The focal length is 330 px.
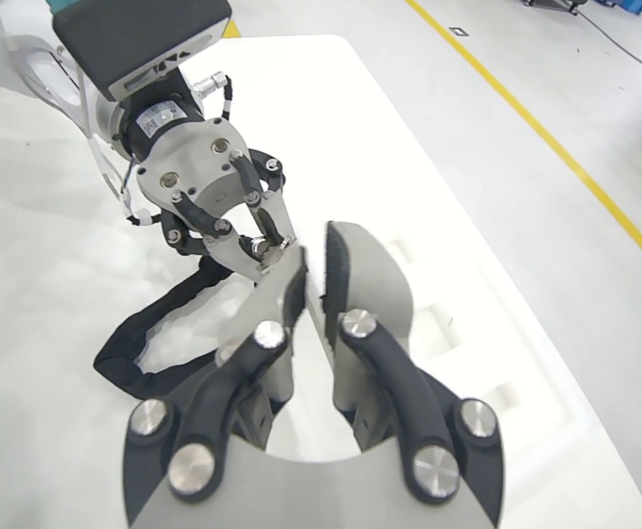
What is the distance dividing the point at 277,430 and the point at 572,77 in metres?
3.02

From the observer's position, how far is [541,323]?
44.14 inches

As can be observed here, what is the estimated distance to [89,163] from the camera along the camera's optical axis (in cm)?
39.6

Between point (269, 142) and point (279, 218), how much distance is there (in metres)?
0.28

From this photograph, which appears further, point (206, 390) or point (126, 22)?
point (126, 22)

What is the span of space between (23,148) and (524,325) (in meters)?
0.63

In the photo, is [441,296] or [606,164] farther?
[606,164]

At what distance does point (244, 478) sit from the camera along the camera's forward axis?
63 millimetres

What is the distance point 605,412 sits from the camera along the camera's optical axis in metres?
1.00

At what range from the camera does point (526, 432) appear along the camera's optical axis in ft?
0.93

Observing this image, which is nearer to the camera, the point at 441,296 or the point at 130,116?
the point at 130,116

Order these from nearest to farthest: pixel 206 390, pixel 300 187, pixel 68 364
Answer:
1. pixel 206 390
2. pixel 68 364
3. pixel 300 187

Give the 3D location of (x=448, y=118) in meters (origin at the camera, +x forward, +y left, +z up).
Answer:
(1.605, -0.650, 0.748)

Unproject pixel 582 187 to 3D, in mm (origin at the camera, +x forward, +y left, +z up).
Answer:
(1533, -1311, 382)

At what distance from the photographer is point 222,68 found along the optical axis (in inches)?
20.26

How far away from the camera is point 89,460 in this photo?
0.26m

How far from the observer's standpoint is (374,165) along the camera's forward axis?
452 millimetres

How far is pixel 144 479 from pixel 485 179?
162.8 cm

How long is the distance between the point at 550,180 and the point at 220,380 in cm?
188.6

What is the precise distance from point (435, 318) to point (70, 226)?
15.94 inches

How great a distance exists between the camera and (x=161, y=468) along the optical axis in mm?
68

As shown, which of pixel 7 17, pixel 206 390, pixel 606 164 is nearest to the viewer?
pixel 206 390

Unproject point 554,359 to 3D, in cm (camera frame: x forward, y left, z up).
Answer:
(32.7, -24.0, -9.9)
